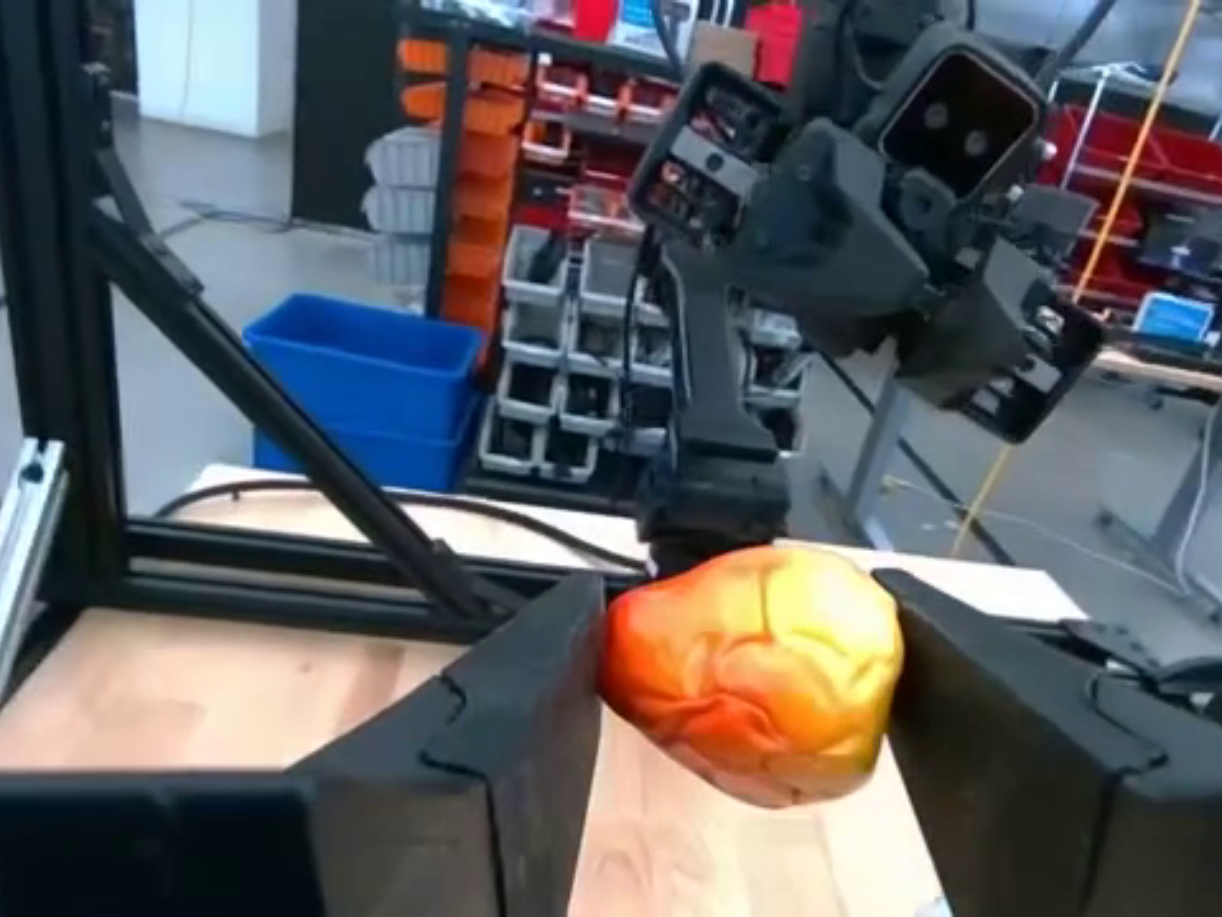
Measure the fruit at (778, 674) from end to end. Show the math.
Physical span ~ 3.2 cm
Edge pixels: (606, 629), (889, 703)
Apparent span = sqrt((889 - 606)**2 + (703 - 629)**2) = 293 px
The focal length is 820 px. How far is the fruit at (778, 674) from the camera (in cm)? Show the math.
Depth = focal length * physical span / apparent span = 820 * 3.2 / 293 = 9.0 cm
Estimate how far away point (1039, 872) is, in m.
0.066
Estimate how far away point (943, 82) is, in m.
0.284
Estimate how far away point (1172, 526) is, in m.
2.757
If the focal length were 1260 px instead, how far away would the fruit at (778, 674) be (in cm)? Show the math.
Depth = focal length * physical span / apparent span = 1260 * 3.2 / 293 = 13.8 cm
